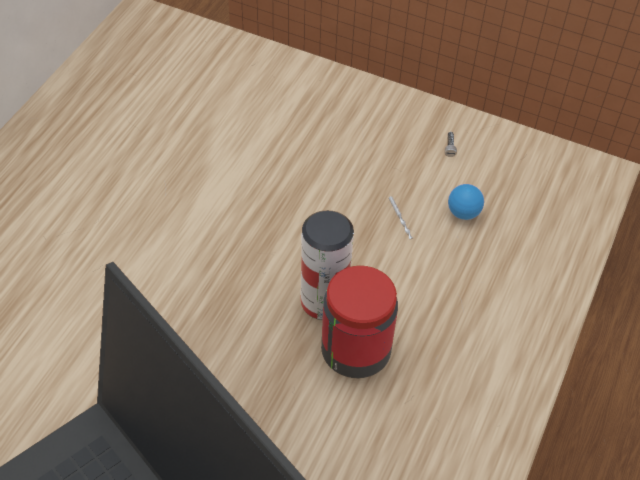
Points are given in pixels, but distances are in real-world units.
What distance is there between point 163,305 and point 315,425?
0.224 metres

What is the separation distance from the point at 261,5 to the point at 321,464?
40.47 inches

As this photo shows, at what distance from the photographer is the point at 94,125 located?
127.1cm

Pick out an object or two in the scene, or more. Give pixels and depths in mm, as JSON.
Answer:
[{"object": "jar", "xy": [359, 321], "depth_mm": 968}]

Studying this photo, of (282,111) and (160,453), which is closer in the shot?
(160,453)

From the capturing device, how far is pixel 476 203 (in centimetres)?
116.1

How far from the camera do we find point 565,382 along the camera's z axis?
1937mm

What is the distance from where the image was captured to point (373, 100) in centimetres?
131.3

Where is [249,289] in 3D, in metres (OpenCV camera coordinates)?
(-0.080, 0.056, 1.120)

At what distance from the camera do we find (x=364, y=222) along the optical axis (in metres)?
1.184

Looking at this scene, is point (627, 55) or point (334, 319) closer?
point (334, 319)

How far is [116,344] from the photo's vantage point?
921 millimetres

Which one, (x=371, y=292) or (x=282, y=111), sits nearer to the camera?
(x=371, y=292)

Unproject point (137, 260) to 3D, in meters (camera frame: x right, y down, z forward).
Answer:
(-0.210, 0.024, 1.141)

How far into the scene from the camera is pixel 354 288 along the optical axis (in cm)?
99.0

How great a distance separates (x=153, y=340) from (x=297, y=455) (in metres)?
0.226

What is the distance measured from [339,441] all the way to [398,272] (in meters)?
0.225

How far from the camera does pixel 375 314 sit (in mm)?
972
